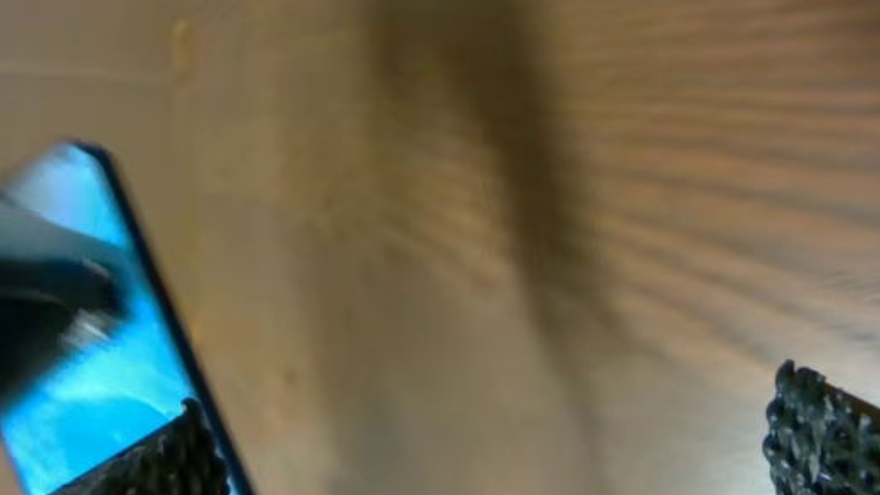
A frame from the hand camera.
The distance from the camera to the phone is 7 inches.
The side-to-side move that centers the gripper on the phone is 4 inches left.
